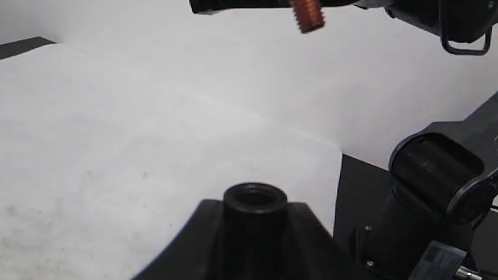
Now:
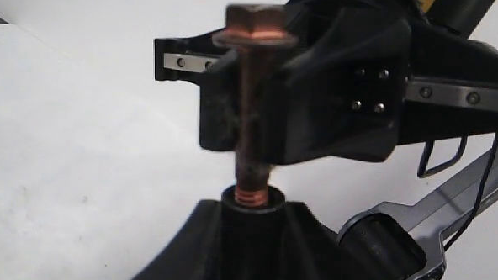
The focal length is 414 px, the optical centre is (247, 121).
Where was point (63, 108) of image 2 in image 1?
[114, 103]
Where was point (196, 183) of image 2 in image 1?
[248, 149]
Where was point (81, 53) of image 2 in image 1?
[122, 54]
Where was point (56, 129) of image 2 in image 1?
[111, 121]
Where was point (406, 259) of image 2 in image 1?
[461, 168]
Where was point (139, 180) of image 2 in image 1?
[192, 153]
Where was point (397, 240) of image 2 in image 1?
[449, 153]
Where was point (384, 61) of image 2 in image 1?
out of view
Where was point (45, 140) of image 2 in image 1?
[102, 132]
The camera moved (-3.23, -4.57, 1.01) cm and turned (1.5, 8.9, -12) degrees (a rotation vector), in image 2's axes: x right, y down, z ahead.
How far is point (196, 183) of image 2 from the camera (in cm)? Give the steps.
Same point in image 1: (248, 149)
Lens distortion: small
Without the rotation = (248, 149) rotated by (-1.5, -8.9, 12) degrees = (176, 153)
Parallax in y = 153 - 183 = -30 px
Pixels from centre = 153 - 121 = 32 px
Depth = (focal length * move down - pixels from centre * move ahead) / parallax = (414 * (-4.57) - 32 * 1.01) / (-30) = (-1891.98 - 32.32) / (-30) = -1924.3 / (-30) = 64.1 cm
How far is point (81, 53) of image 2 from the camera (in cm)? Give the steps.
Same point in image 1: (122, 54)
Lens distortion: small
Without the rotation = (122, 54) rotated by (-1.5, -8.9, 12) degrees = (66, 29)
Parallax in y = 29 - 53 = -24 px
Pixels from centre = 29 - 121 = -92 px
Depth = (focal length * move down - pixels from centre * move ahead) / parallax = (414 * (-4.57) - (-92) * 1.01) / (-24) = (-1891.98 - (-92.92)) / (-24) = -1799.06 / (-24) = 75.0 cm
